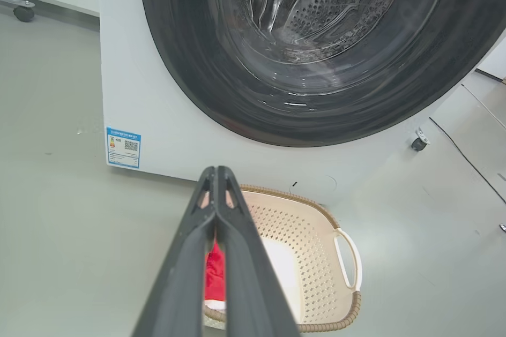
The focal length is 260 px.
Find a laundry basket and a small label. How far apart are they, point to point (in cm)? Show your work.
Laundry basket: at (296, 224), depth ≈ 56.3 cm
Small label: at (121, 140), depth ≈ 54.3 cm
Difference in the image plane ≈ 41.0 cm
Depth difference = 56.3 - 54.3 = 2.0 cm
Distance = √(difference in the image plane² + depth difference²) = √(41.0² + 2.0²) = 41.0 cm
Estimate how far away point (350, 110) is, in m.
0.45
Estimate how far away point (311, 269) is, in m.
0.53
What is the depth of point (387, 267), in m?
0.70
